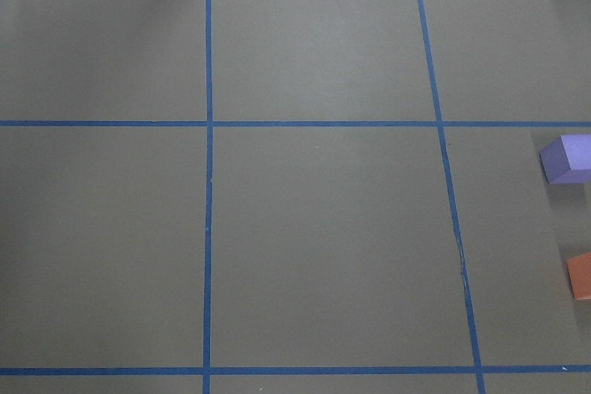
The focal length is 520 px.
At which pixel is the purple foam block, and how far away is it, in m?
(568, 159), 0.821 m
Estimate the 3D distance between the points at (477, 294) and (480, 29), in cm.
50.5
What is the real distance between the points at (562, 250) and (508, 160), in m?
0.166
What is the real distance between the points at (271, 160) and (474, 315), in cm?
39.6
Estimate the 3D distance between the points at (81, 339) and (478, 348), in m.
0.594
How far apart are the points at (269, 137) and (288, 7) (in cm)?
27.8
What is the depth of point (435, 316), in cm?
78.9
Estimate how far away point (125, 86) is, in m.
0.928
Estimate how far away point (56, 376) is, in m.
0.755
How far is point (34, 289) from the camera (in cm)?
79.5
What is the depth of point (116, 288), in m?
0.797
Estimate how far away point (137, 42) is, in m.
0.961
